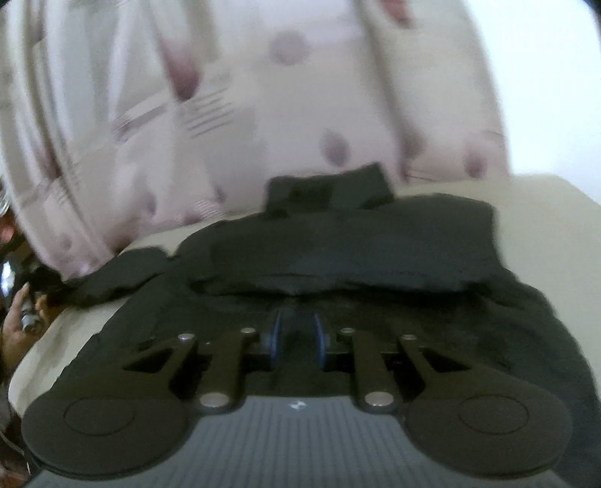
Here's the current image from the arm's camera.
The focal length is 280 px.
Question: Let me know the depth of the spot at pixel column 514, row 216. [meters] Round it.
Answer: approximately 0.36 meters

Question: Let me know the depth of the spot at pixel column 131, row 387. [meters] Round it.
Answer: approximately 0.05 meters

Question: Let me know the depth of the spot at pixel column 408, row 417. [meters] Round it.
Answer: approximately 0.05 meters

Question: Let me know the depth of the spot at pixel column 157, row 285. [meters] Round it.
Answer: approximately 0.40 meters

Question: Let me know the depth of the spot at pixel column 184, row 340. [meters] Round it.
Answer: approximately 0.08 meters

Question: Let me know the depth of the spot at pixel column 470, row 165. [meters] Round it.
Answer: approximately 0.49 meters

